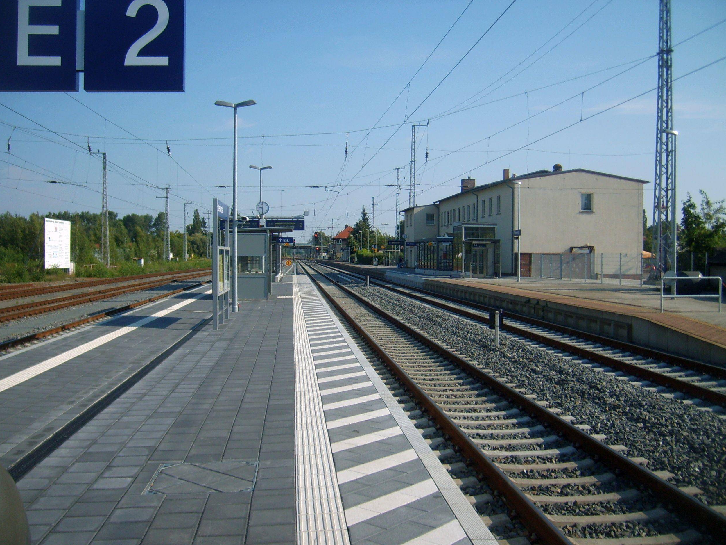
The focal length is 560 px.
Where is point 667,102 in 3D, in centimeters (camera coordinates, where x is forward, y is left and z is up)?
(2240, -1212, 676)

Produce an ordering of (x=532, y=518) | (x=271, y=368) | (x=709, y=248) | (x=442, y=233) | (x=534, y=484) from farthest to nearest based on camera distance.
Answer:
(x=442, y=233), (x=709, y=248), (x=271, y=368), (x=534, y=484), (x=532, y=518)

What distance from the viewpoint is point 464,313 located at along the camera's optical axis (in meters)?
18.7

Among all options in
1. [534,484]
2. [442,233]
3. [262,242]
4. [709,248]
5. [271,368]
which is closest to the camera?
[534,484]

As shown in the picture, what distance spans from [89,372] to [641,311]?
42.1 feet

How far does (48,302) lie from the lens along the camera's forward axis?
19.4 m

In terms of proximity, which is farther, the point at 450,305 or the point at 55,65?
the point at 450,305

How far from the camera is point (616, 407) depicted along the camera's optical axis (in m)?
7.01

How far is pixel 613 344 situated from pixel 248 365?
771 cm

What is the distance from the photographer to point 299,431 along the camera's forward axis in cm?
584

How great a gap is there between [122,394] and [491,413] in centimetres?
476

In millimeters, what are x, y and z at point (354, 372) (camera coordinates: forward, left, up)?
(9058, 132, -1615)

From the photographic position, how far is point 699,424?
6.25 meters

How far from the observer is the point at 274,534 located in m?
3.62

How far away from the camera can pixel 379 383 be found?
323 inches

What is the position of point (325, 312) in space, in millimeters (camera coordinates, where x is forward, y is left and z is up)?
(18805, 1247, -1348)

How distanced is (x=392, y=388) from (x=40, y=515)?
501cm

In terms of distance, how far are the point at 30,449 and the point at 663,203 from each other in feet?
80.3

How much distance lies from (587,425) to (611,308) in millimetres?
9743

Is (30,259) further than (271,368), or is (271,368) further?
(30,259)

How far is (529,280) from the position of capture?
35.4 meters

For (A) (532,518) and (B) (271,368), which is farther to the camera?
(B) (271,368)

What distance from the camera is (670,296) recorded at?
16.6 m
